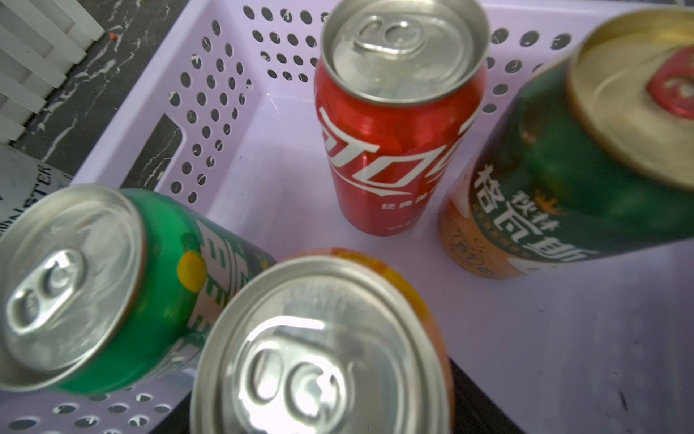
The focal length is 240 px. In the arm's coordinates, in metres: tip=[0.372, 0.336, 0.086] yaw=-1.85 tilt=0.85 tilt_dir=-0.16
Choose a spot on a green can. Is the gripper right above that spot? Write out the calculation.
Green can: pixel (124, 275)
Spot straight below the gripper: (338, 358)
Gap right in the picture ≈ -0.057 m
Gap up in the picture ≈ 0.023 m
Picture right, in the arm's axes = (cos(yaw), sin(yaw)) = (cos(-1.85), sin(-1.85)) = (-0.276, -0.961)
Picture up, in the arm's axes = (-sin(yaw), cos(yaw)) = (0.961, -0.276)
Move = gap right · picture right + gap up · picture up = -0.057 · (-0.276, -0.961) + 0.023 · (0.961, -0.276) = (0.038, 0.048) m
Target = tip + move = (0.372, 0.336) + (0.038, 0.048) = (0.410, 0.384) m
Distance to move = √(0.038² + 0.048²) = 0.061 m
Lined up (within 0.02 m)? 0.061 ≥ 0.02, so no
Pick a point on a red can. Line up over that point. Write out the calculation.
Red can: pixel (401, 73)
Spot straight below the gripper: (338, 358)
Gap right in the picture ≈ 0.026 m
Gap up in the picture ≈ 0.083 m
Picture right, in the arm's axes = (cos(yaw), sin(yaw)) = (cos(-1.85), sin(-1.85)) = (-0.276, -0.961)
Picture up, in the arm's axes = (-sin(yaw), cos(yaw)) = (0.961, -0.276)
Move = gap right · picture right + gap up · picture up = 0.026 · (-0.276, -0.961) + 0.083 · (0.961, -0.276) = (0.073, -0.048) m
Target = tip + move = (0.372, 0.336) + (0.073, -0.048) = (0.445, 0.288) m
Distance to move = √(0.073² + (-0.048)²) = 0.087 m
Lined up already (within 0.02 m)? 0.087 ≥ 0.02, so no
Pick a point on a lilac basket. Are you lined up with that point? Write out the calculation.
Lilac basket: pixel (572, 341)
Spot straight below the gripper: (338, 358)
Gap right in the picture ≈ 0.132 m
Gap up in the picture ≈ 0.005 m
Picture right, in the arm's axes = (cos(yaw), sin(yaw)) = (cos(-1.85), sin(-1.85)) = (-0.276, -0.961)
Picture up, in the arm's axes = (-sin(yaw), cos(yaw)) = (0.961, -0.276)
Move = gap right · picture right + gap up · picture up = 0.132 · (-0.276, -0.961) + 0.005 · (0.961, -0.276) = (-0.032, -0.128) m
Target = tip + move = (0.372, 0.336) + (-0.032, -0.128) = (0.340, 0.208) m
Distance to move = √((-0.032)² + (-0.128)²) = 0.132 m
Lined up (within 0.02 m)? 0.132 ≥ 0.02, so no
